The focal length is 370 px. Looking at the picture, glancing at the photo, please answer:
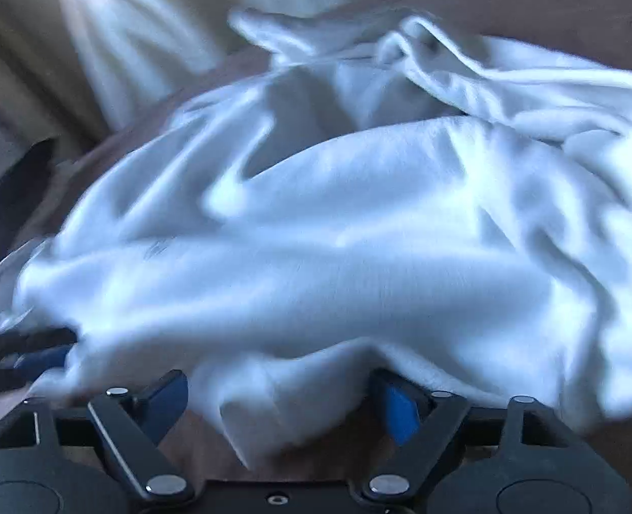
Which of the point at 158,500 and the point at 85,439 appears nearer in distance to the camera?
the point at 158,500

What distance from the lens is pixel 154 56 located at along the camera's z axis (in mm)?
783

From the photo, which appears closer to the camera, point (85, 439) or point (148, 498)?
point (148, 498)

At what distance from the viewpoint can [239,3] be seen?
2.323 feet

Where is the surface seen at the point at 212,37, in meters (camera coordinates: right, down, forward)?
(-0.227, -0.518, 0.741)

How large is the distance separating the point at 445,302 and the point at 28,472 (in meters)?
0.120

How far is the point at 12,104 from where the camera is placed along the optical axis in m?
0.895

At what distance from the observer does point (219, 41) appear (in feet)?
2.458

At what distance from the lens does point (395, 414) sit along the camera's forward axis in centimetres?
10.1

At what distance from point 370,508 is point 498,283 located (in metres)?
0.088

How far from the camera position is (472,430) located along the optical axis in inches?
3.01

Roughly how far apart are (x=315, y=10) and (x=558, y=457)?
2.875 feet

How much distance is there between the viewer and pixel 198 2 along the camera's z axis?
0.690m

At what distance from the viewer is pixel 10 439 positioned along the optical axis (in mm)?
54

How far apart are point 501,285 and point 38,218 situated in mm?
672

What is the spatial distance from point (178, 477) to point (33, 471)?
0.027 metres

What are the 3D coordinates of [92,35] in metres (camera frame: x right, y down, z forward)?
(-0.584, -0.625, 0.751)

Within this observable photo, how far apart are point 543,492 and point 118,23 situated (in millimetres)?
1075

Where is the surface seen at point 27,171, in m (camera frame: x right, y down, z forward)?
(-0.496, -0.162, 0.497)

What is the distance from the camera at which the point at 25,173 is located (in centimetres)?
49.2
